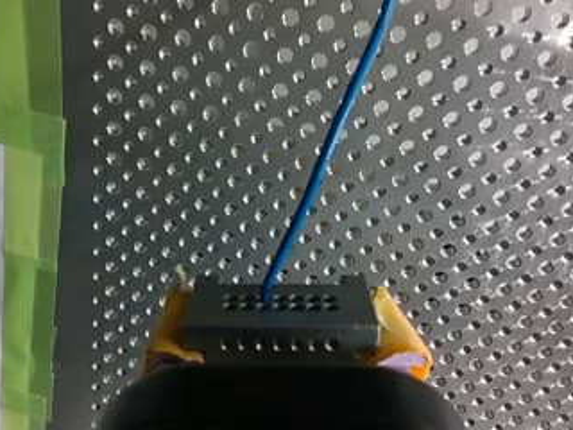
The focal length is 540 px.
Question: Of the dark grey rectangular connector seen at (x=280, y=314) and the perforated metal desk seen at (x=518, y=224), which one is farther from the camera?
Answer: The perforated metal desk.

